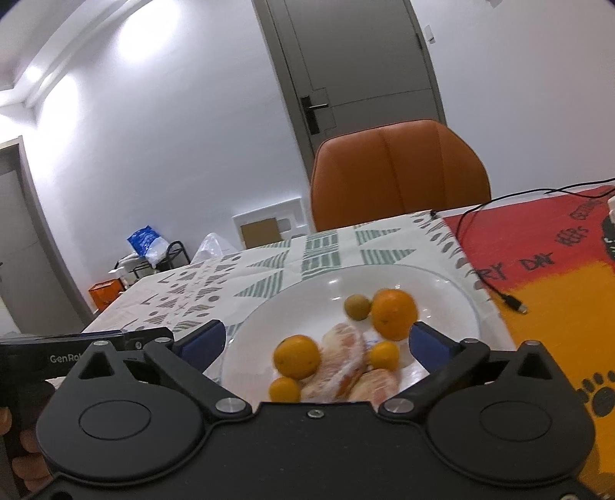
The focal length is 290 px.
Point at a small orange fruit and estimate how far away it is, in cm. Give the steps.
Location: (394, 308)
Edge pixels: (371, 315), (418, 315)
Apparent size = 418 - 371 = 47 px
Physical size: about 3.9 cm
Depth = focal length * physical size / apparent size = 290 * 3.9 / 47 = 24.1 cm
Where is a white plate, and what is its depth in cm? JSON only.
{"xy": [310, 306], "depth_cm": 29.5}
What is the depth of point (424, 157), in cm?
71.1
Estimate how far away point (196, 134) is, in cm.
161.9
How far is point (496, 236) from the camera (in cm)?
35.8
